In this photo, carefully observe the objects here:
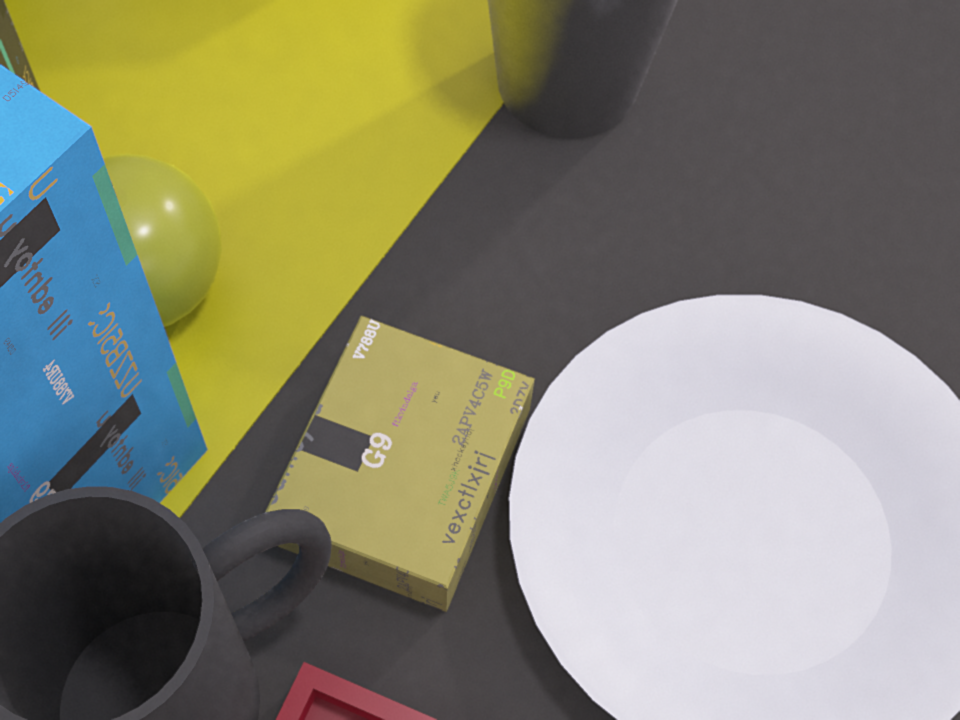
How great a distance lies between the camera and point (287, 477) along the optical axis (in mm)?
476

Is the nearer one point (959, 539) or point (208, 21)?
point (959, 539)

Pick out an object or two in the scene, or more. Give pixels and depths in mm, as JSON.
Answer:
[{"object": "box", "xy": [405, 459], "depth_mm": 480}, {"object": "plate", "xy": [746, 518], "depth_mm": 500}]

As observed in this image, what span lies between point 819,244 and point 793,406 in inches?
2.97

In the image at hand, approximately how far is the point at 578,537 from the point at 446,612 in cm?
5.2

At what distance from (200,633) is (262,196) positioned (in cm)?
23.3

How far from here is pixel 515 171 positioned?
0.566 m

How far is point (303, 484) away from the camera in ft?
1.557

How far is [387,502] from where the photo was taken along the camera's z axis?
473 millimetres

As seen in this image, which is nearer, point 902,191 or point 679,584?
point 679,584

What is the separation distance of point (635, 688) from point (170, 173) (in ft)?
0.778

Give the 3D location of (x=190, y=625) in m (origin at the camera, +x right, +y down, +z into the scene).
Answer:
(-0.097, 0.089, 0.476)

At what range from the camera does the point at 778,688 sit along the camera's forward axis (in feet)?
1.544

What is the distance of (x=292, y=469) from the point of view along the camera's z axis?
47.7cm

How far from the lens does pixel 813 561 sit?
49.3 centimetres

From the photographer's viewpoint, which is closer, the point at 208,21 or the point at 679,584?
the point at 679,584

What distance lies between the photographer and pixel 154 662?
18.52 inches

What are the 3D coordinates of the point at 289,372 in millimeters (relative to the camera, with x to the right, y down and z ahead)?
(-70, 5, 522)
